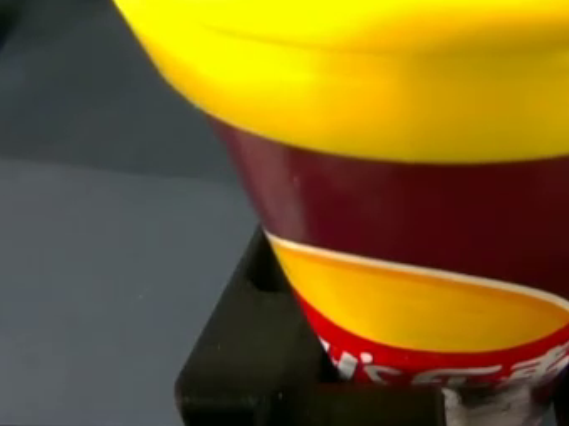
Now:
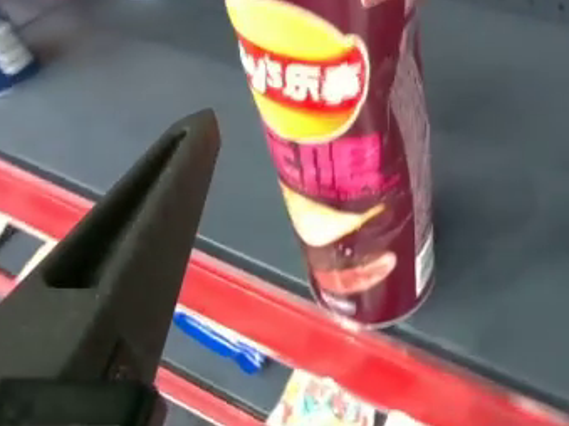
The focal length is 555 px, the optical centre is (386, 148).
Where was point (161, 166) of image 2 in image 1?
on the gripper
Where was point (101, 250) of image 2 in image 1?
on the gripper
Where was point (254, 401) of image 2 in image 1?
out of view
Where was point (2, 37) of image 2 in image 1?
out of view
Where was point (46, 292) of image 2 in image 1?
on the gripper
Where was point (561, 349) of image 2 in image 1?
out of view
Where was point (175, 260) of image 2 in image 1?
on the gripper
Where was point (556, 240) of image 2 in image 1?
out of view
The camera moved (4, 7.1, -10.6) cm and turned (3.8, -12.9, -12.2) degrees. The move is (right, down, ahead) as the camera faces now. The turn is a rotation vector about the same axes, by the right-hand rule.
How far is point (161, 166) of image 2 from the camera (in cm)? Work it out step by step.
Same point in image 1: it moves with the camera, so can't triangulate
Depth ≈ 10.4 cm
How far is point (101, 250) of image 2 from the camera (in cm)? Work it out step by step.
Same point in image 1: it moves with the camera, so can't triangulate
Depth ≈ 8.6 cm
